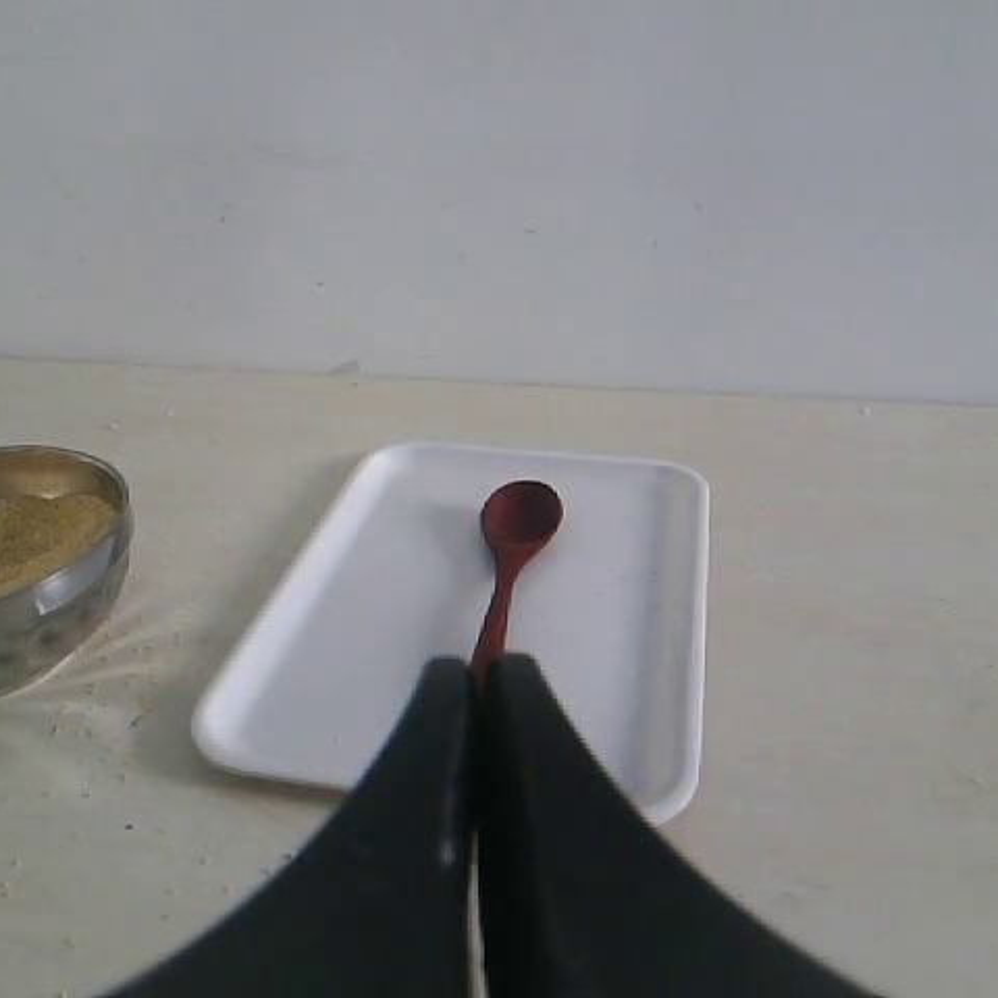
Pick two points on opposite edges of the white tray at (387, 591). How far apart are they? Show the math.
Physical span ~ 19.7 cm
Edges: (269, 601), (703, 647)
Apparent span = sqrt((703 - 269)**2 + (647 - 601)**2) = 436 px
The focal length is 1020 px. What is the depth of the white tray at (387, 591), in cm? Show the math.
Depth = focal length * physical span / apparent span = 1020 * 19.7 / 436 = 46.1 cm
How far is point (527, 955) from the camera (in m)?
0.07
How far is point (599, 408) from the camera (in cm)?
67.2
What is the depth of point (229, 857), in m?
0.36
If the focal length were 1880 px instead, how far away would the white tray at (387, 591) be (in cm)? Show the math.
Depth = focal length * physical span / apparent span = 1880 * 19.7 / 436 = 84.9 cm
